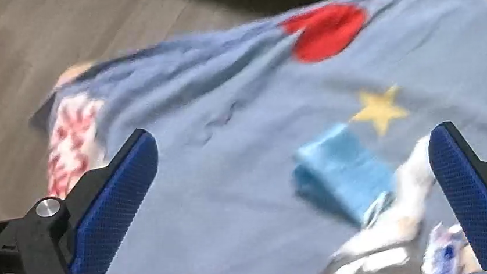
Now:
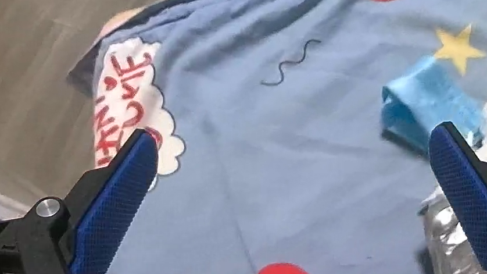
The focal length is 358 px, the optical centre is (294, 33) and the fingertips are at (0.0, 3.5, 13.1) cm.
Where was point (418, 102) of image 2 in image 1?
[324, 168]
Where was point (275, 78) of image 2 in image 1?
[203, 137]
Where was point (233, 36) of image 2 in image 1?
[166, 98]
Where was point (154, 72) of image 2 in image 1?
[97, 127]
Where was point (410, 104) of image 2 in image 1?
[317, 170]
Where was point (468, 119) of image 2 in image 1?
[380, 181]
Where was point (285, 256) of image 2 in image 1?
out of view
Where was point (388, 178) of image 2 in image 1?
[301, 232]
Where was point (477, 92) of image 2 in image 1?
[394, 153]
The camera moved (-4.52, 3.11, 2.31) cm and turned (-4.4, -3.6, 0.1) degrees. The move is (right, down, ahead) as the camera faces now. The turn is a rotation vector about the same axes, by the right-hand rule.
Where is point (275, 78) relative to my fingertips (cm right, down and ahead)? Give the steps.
Same point in image 1: (203, 137)
Lens distortion: too large to triangulate
Depth by eye ≈ 28.2 cm
Right of the camera = (x − centre x) × depth / focal length = (275 − 294) × 28.2 / 358 = -1.5 cm
Down from the camera = (y − centre y) × depth / focal length = (78 − 33) × 28.2 / 358 = 3.5 cm
From the fingertips = (right, down, depth) − fingertips = (-1.5, 3.5, 28.2) − (0.0, 3.5, 13.1) = (-1.5, 0.0, 15.1) cm
If I closed now, would that point be between the fingertips? no
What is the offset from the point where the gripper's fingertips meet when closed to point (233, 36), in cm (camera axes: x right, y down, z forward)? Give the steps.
Same point in image 1: (166, 98)
Lens distortion: too large to triangulate
Depth by eye ≈ 29.7 cm
Right of the camera = (x − centre x) × depth / focal length = (233 − 294) × 29.7 / 358 = -5.1 cm
Down from the camera = (y − centre y) × depth / focal length = (36 − 33) × 29.7 / 358 = 0.2 cm
From the fingertips = (right, down, depth) − fingertips = (-5.1, 0.2, 29.7) − (0.0, 3.5, 13.1) = (-5.1, -3.3, 16.6) cm
If I closed now, would that point be between the fingertips? no
